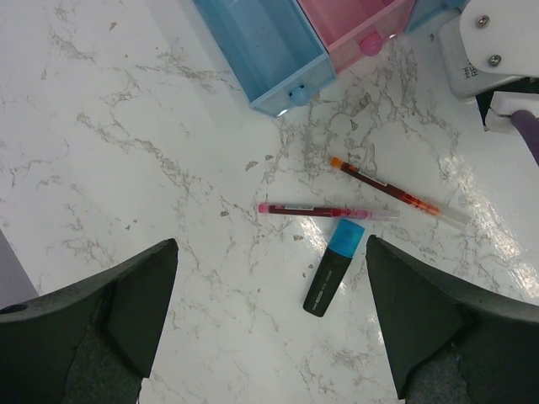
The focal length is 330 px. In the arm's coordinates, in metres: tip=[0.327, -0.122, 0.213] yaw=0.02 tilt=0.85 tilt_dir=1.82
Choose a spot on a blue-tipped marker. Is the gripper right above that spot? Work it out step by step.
Blue-tipped marker: at (333, 268)
Where the gripper would land: (319, 209)
Offset right in the image: about 0.014 m
Offset up in the image: about -0.058 m
Image right, in the arm's axes = (cos(yaw), sin(yaw)) = (cos(0.02), sin(0.02)) = (1.000, 0.020)
Image up, in the arm's axes = (-sin(yaw), cos(yaw)) = (-0.020, 1.000)
Move = offset right * image right + offset up * image up = 0.014 * (1.000, 0.020) + (-0.058) * (-0.020, 1.000) = (0.015, -0.058) m
New position = tip + move = (0.327, -0.122) + (0.015, -0.058) = (0.342, -0.180) m
Distance to move = sqrt(0.015^2 + (-0.058)^2) = 0.060 m
Lined up (within 0.02 m)? 0.060 >= 0.02, so no
